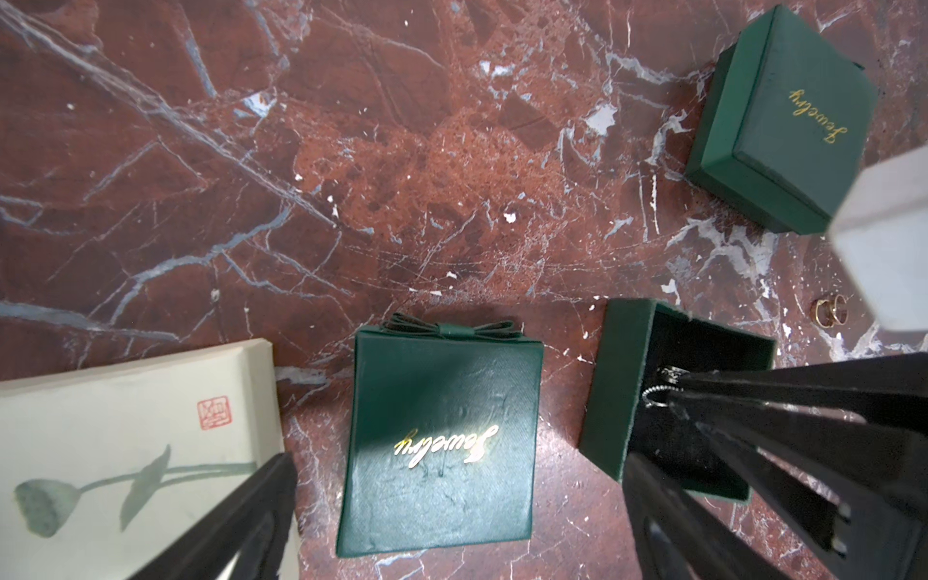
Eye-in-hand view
the lid near <783, 115> above/below tool axis (wrist cam) (inches):
up 3.4
the lid near <783, 115> lateral offset from jaws (inches):
right 6.6
Euclidean distance to the bow box near <437, 442> from fingertips (inches):
1.8
gripper lateral delta to the open box near <615, 381> (inches):
right 3.1
